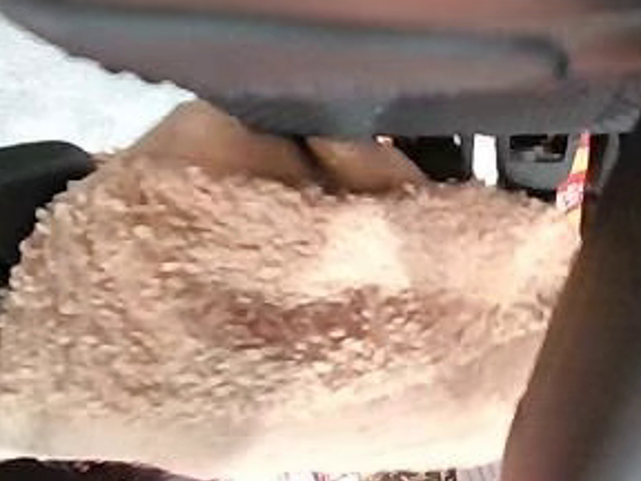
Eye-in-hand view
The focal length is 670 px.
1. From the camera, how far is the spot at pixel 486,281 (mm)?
Approx. 105 mm
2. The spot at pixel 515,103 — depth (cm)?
Approx. 7 cm
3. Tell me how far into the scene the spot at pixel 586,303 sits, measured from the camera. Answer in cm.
Approx. 7 cm
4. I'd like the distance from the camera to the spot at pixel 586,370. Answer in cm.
Approx. 7 cm
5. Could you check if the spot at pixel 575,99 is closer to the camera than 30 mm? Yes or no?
No
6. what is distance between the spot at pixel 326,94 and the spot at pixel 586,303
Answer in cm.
Approx. 3 cm
